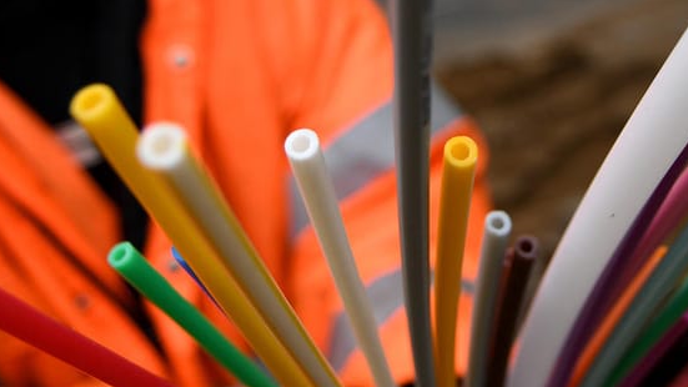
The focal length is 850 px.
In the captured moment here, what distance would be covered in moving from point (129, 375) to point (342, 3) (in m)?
0.82

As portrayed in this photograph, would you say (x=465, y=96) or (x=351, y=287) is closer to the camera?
(x=351, y=287)

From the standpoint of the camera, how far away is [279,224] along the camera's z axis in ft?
3.82

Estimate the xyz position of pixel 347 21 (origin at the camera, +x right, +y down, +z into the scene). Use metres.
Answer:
(0.01, -0.25, 1.20)

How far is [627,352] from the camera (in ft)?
2.16

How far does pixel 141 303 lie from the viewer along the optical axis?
110 centimetres

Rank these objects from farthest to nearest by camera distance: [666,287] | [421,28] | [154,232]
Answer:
1. [154,232]
2. [666,287]
3. [421,28]

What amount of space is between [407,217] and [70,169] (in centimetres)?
75

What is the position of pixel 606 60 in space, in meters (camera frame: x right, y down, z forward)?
(2.06, -1.05, 6.52)

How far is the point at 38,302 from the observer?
42.4 inches

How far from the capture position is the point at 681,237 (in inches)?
22.0

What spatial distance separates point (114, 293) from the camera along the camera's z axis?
108 centimetres

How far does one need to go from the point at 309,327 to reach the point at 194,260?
2.16 ft

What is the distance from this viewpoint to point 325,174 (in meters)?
0.42

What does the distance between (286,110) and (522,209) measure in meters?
3.27

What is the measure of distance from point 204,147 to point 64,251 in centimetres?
22

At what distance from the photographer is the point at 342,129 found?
3.43 feet

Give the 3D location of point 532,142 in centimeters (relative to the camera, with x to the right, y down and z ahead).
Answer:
(112, -31, 499)

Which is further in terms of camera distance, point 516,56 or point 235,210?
point 516,56

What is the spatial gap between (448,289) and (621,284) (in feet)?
0.44

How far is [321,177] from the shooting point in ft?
1.38

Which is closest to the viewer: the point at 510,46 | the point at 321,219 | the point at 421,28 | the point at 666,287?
the point at 421,28

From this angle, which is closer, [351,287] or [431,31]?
[431,31]
